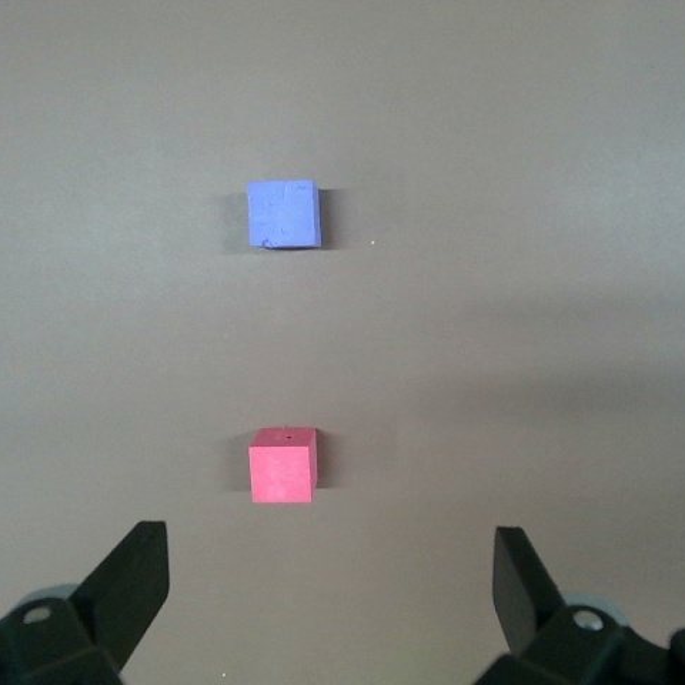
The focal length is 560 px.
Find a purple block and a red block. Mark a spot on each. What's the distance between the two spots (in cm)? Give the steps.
Purple block: at (284, 220), depth: about 51.0 cm
Red block: at (281, 453), depth: about 54.4 cm
Offset in the image plane: about 22.1 cm
Depth offset = 54.4 - 51.0 = 3.4 cm
Distance = sqrt(offset in the image plane^2 + depth offset^2) = sqrt(22.1^2 + 3.4^2) = 22.4 cm
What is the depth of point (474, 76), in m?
0.541
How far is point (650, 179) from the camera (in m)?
0.555
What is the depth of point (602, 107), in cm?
54.4
